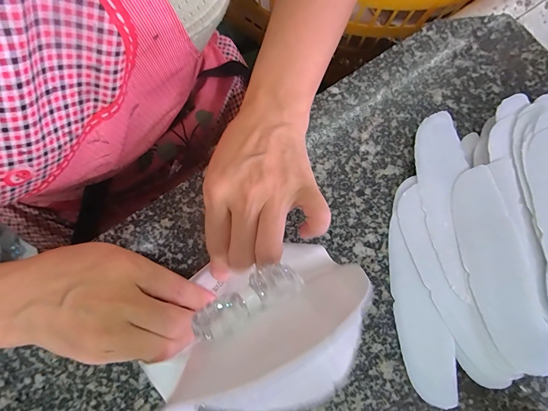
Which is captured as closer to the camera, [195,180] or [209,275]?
[209,275]

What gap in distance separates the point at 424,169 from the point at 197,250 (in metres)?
0.192

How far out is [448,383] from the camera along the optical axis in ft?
0.788

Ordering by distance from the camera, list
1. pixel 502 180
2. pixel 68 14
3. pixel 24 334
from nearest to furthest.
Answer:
pixel 68 14 → pixel 24 334 → pixel 502 180

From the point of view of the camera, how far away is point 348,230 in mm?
261

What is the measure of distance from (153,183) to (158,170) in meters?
0.019

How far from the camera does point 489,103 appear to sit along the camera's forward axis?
0.961ft

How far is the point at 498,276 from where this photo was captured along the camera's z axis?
246 mm

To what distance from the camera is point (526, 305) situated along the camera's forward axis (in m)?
0.243

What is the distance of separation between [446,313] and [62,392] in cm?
28.5

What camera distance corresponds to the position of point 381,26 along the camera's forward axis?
1.368ft

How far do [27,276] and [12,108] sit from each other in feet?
0.319

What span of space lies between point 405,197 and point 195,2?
20.4cm

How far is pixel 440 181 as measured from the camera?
0.264 meters

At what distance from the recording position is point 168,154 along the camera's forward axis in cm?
33.1

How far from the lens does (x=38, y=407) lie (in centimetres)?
21.9

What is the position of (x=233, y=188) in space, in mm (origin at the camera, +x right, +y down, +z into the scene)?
(-25, -11, 196)

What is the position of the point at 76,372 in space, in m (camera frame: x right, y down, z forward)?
(-0.142, 0.120, 0.225)

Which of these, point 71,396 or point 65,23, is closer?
point 65,23

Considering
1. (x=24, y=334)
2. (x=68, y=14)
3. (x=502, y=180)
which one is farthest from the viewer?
(x=502, y=180)

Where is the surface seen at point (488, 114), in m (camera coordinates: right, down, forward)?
(0.184, -0.078, 0.290)

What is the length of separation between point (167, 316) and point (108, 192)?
186 mm
